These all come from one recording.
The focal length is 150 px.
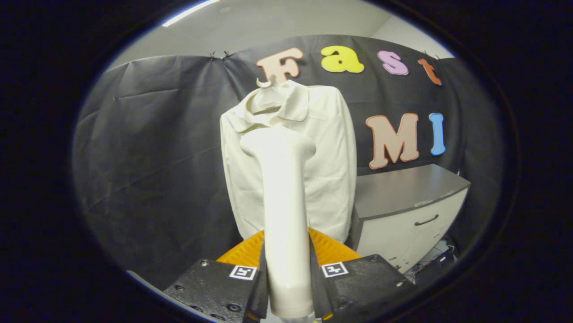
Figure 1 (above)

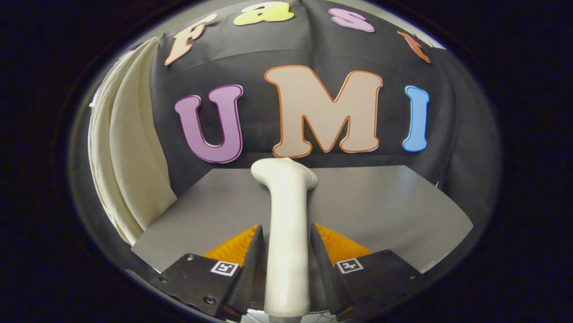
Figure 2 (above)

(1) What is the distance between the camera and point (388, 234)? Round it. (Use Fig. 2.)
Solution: about 13 cm
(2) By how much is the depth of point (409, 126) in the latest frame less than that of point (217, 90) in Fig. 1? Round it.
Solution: 23 cm
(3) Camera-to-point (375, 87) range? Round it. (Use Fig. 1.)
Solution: about 56 cm
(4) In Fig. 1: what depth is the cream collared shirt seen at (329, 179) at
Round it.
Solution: about 37 cm
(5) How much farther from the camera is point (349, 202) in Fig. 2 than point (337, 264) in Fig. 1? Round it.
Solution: 13 cm
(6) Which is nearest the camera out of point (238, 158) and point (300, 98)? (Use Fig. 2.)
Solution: point (300, 98)
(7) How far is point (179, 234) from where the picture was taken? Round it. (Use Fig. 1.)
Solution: about 42 cm
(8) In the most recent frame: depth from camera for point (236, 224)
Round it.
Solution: about 16 cm
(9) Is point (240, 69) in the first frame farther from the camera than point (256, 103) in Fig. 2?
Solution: yes
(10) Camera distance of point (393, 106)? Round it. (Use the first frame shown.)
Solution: about 57 cm
